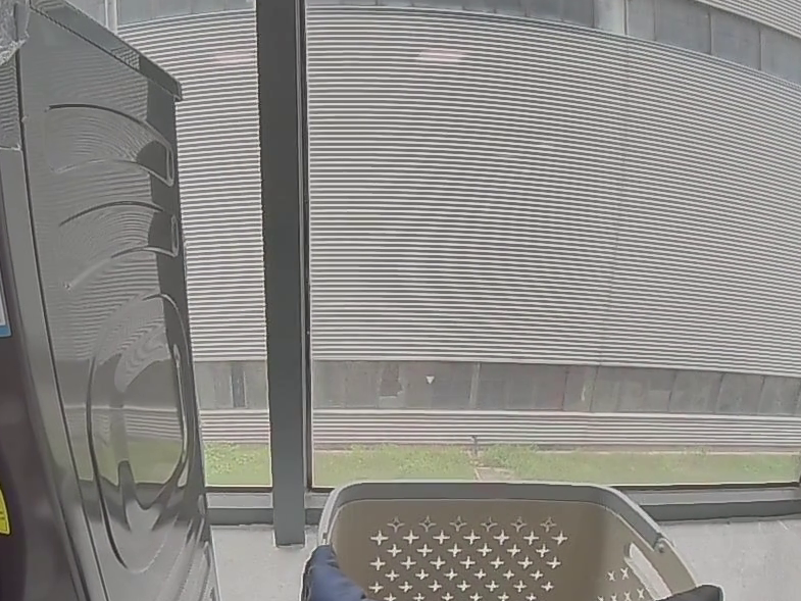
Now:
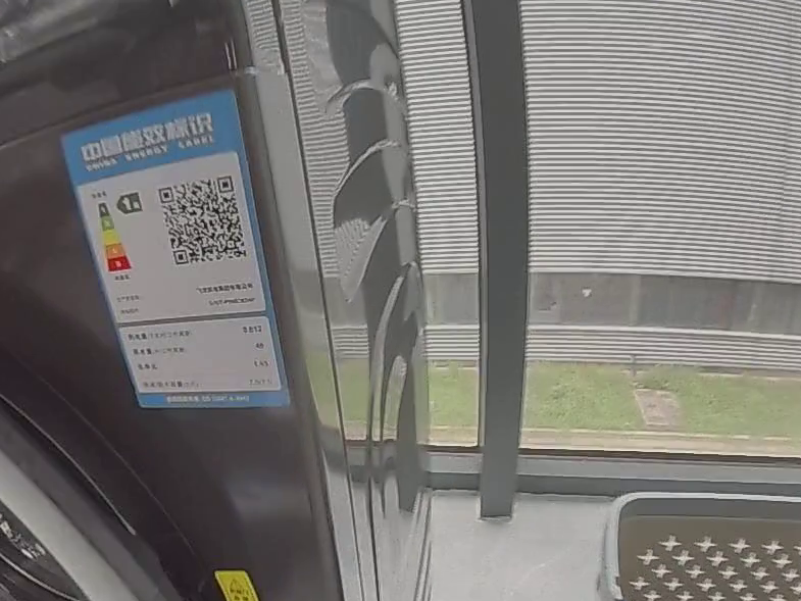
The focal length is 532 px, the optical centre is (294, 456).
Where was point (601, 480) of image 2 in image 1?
hidden
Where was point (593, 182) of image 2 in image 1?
[365, 253]
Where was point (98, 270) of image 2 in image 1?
out of view
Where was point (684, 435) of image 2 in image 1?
[460, 469]
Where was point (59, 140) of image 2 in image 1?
out of view
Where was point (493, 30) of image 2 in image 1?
[274, 126]
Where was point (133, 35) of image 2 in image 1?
out of view
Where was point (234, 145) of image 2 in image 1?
out of view
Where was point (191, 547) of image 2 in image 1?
out of view
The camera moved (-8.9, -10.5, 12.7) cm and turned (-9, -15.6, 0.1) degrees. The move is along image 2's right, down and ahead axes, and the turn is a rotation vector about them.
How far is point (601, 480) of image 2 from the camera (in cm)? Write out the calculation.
In image 1: hidden, so can't triangulate
Estimated depth ≈ 95.6 cm
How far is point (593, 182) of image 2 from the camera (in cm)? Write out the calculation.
In image 1: (365, 253)
Lens distortion: too large to triangulate
Estimated depth ≈ 74.3 cm
